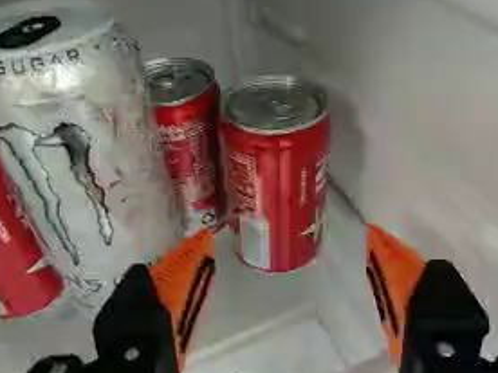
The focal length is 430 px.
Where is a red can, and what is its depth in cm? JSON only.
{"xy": [275, 132], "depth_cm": 19.8}
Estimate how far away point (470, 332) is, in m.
0.127
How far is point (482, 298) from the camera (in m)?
0.206
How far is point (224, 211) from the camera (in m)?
0.282
